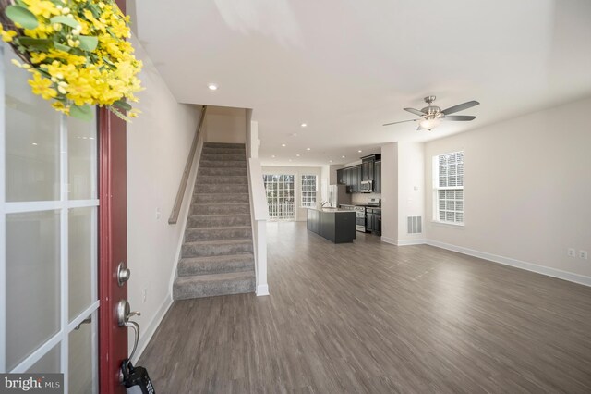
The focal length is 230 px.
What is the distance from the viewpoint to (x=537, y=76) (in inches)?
100

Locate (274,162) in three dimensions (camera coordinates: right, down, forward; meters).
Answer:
(-0.90, -1.50, 9.82)

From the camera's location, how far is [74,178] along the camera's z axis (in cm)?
79

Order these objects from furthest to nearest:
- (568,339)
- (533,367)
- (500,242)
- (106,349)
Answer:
(500,242), (568,339), (533,367), (106,349)

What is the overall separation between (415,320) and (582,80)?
3.42m

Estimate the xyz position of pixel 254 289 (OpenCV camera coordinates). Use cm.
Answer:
(-55, 123, 305)

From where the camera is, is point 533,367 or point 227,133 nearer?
point 533,367

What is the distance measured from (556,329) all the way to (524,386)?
3.75 ft

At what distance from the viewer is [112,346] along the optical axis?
0.85 m

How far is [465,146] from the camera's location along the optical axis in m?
4.94

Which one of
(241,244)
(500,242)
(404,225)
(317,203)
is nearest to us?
(241,244)

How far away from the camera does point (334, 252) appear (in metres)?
5.20

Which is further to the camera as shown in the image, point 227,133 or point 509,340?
point 227,133

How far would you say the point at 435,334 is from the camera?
7.06 feet

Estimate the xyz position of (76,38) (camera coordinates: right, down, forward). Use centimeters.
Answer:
(-53, -38, 55)

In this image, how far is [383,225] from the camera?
256 inches

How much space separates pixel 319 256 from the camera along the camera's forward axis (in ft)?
16.0

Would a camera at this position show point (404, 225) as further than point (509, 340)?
Yes

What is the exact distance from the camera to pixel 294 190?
36.8 feet

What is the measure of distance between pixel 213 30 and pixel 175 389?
265 centimetres

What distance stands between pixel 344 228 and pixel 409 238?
1684mm

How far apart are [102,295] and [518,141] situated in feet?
19.0

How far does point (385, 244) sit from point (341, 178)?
4556 millimetres
